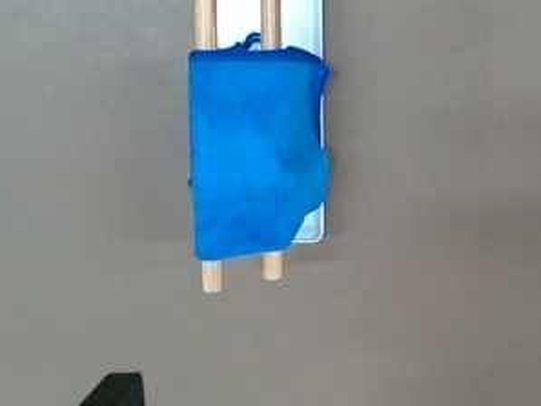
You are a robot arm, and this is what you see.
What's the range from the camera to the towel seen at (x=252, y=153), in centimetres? That's 52.1 cm.
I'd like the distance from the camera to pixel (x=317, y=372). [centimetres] 68.7 cm, roughly.
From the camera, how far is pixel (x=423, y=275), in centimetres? Roughly 65.0 cm.
